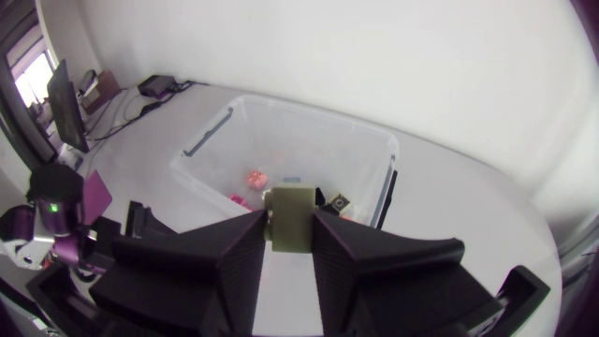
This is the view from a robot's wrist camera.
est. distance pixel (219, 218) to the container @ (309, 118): 26.8 cm
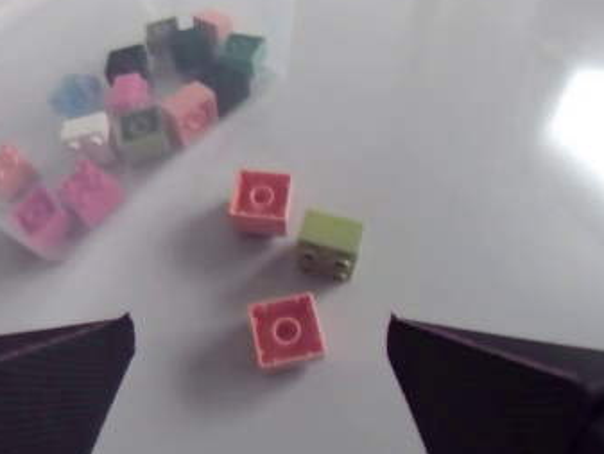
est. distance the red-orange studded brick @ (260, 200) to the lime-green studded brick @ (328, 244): 5.5 cm
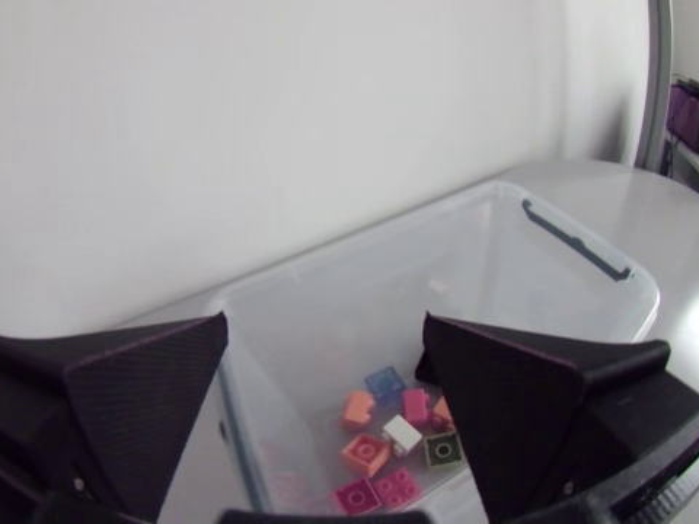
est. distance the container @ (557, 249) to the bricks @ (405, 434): 20.6 cm
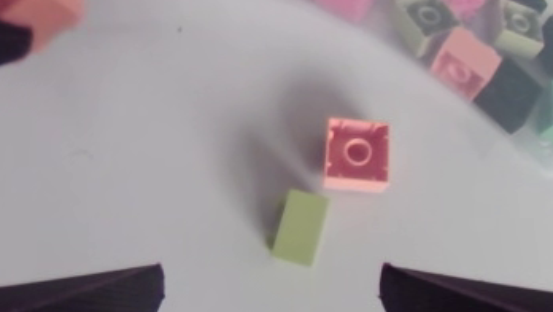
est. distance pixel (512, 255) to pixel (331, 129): 12.6 cm
